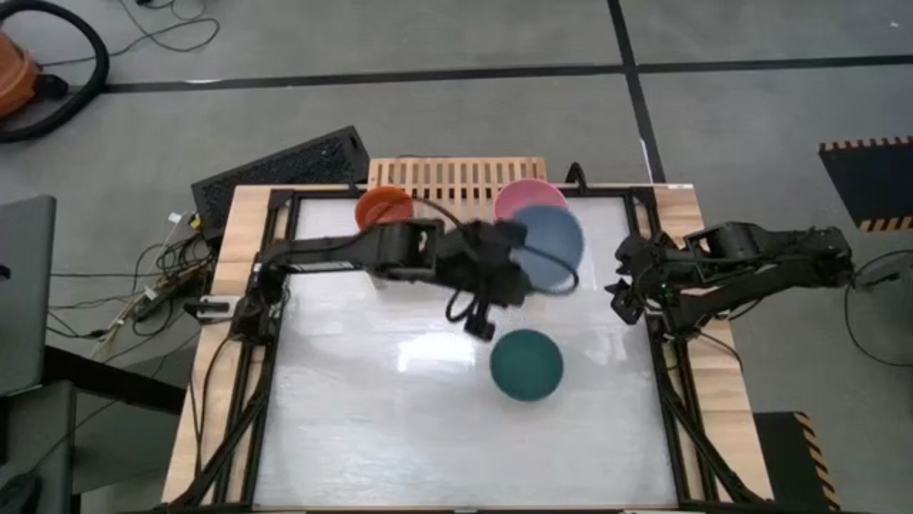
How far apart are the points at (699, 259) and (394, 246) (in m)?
0.43
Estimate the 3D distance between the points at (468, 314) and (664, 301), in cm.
46.7
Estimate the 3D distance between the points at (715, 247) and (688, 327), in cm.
30.4
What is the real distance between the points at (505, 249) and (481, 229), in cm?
12.9
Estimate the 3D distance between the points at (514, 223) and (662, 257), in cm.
21.3
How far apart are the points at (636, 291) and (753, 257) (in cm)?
19.2
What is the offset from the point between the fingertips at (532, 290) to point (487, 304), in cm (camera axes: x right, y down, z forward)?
-7.8, 1.8, -4.8
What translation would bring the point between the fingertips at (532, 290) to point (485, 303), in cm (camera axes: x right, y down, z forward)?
-8.0, 1.6, -5.1
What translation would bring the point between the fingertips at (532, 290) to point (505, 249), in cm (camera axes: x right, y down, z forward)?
-5.0, -6.6, -5.3
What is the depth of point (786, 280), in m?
0.78
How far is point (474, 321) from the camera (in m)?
0.68
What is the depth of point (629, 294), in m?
0.74
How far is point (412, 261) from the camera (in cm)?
58.1
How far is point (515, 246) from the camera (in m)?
0.66
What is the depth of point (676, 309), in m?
0.90
